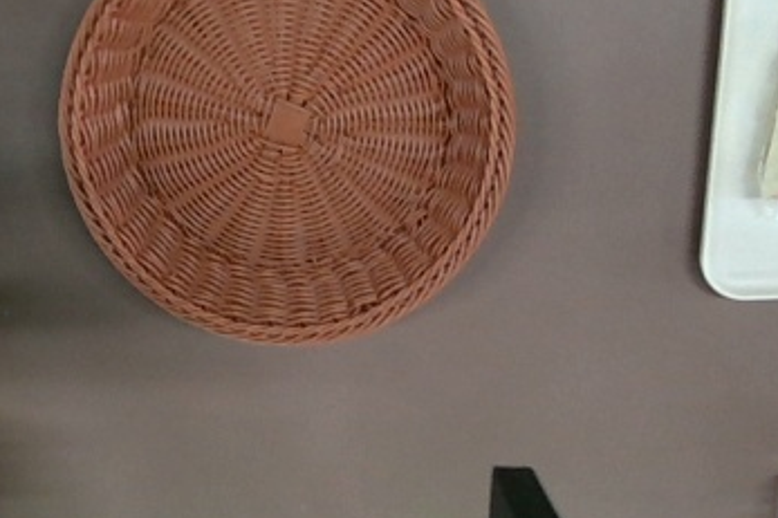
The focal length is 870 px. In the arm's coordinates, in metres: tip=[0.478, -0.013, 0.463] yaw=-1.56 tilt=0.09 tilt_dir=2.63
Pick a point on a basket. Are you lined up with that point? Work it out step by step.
Basket: at (288, 90)
Going straight down, the gripper lands at: (314, 119)
Error right in the image ≈ -0.018 m
Error up in the image ≈ 0.020 m
Image right, in the arm's axes = (cos(yaw), sin(yaw)) = (cos(-1.56), sin(-1.56)) = (0.011, -1.000)
Image up, in the arm's axes = (-sin(yaw), cos(yaw)) = (1.000, 0.011)
Move = error right × image right + error up × image up = -0.018 × (0.011, -1.000) + 0.020 × (1.000, 0.011) = (0.020, 0.018) m
Goal = tip + move = (0.478, -0.013) + (0.020, 0.018) = (0.498, 0.005) m
Length of the move = √(0.020² + 0.018²) = 0.027 m
Lined up (within 0.02 m)? 0.027 ≥ 0.02, so no
